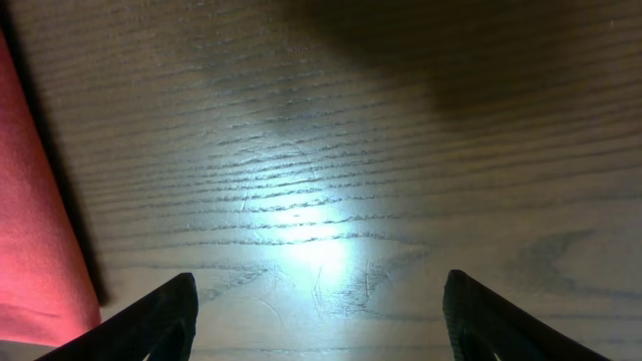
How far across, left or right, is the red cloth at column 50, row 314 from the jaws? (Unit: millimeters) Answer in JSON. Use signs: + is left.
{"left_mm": 154}
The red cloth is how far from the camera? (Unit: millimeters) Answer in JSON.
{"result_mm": 185}
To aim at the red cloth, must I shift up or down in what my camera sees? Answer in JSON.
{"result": "down"}
